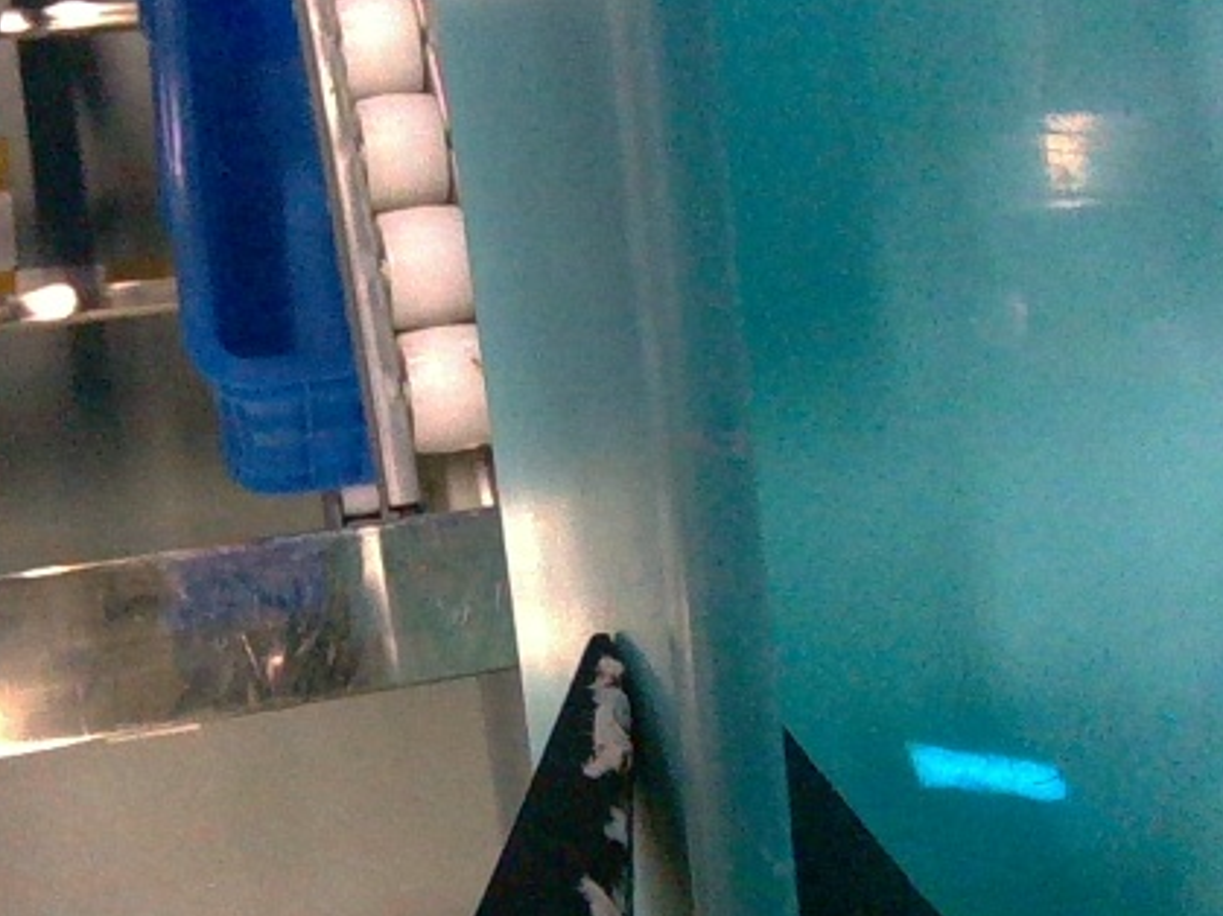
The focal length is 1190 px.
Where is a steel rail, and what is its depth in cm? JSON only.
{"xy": [30, 663], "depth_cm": 24.8}
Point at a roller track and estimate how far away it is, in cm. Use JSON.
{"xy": [380, 68], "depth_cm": 32.5}
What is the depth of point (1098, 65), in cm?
18.2
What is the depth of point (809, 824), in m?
0.072
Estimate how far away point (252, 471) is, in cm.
63.3
